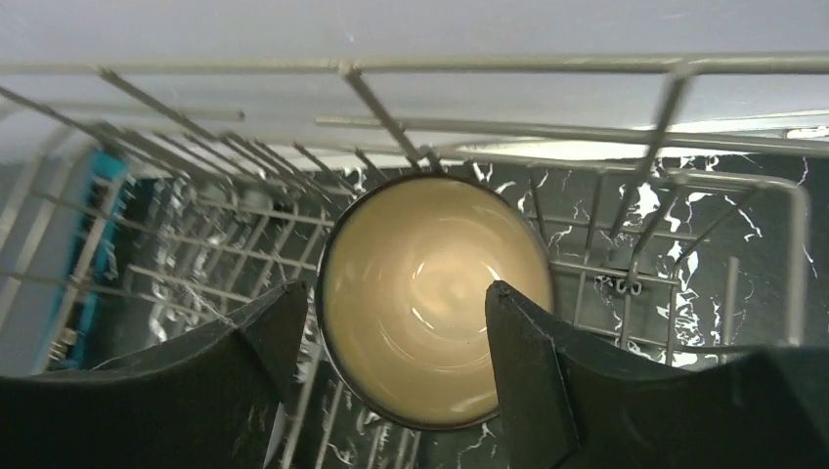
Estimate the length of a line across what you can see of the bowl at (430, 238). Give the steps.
Real span ≈ 12.5 cm
Edge pixels: (367, 406), (486, 188)
Span in the image = √((486 − 367)² + (406 − 188)²) = 248 px
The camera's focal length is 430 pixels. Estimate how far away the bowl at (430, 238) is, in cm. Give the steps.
Distance = focal length × real span / span in the image = 430 × 12.5 / 248 = 21.7 cm
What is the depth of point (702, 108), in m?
0.318
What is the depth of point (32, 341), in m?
0.421
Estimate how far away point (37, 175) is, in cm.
49.0
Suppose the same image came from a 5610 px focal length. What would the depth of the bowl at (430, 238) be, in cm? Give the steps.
Distance = focal length × real span / span in the image = 5610 × 12.5 / 248 = 282.8 cm
